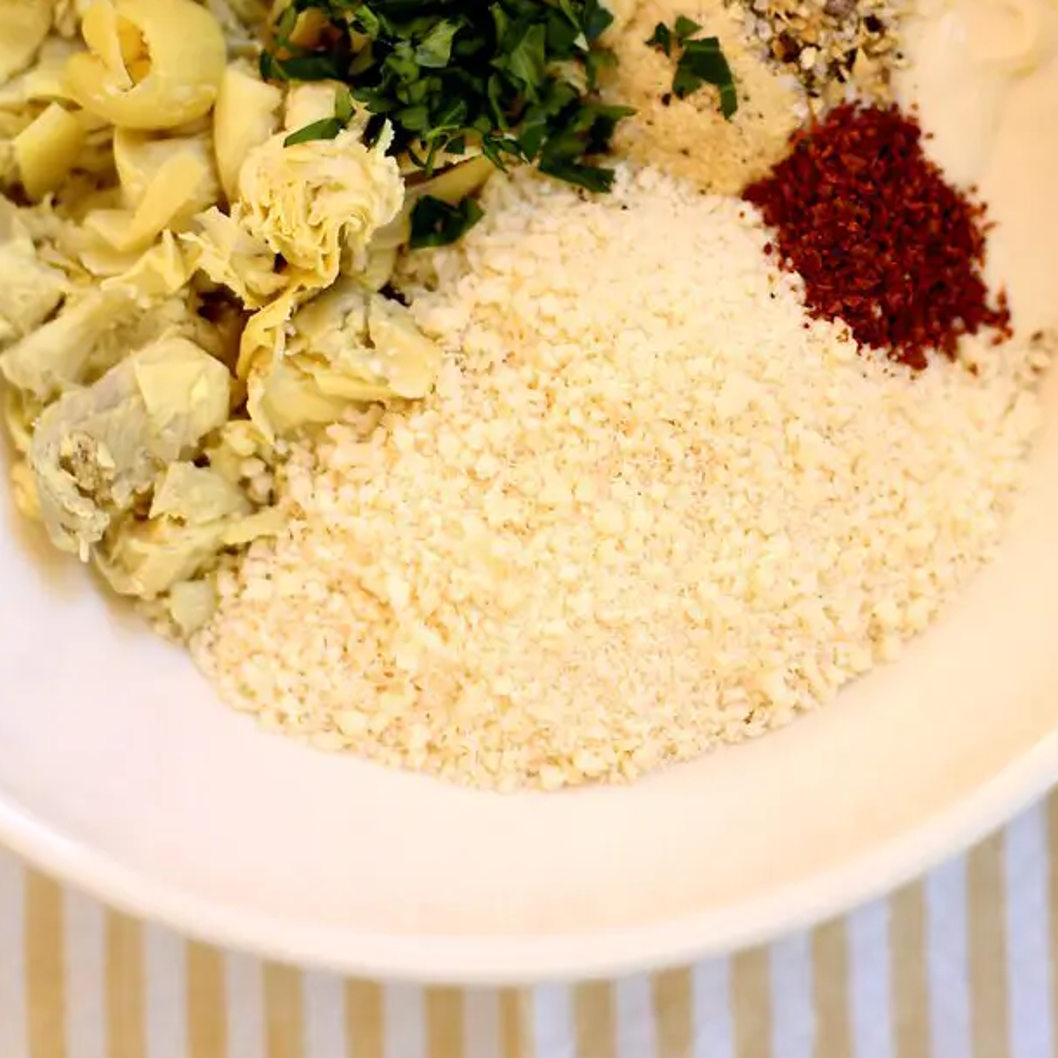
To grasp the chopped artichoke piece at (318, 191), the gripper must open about 22 mm.
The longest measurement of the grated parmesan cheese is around 121 mm.
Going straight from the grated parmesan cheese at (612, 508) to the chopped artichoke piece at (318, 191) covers 59 mm.
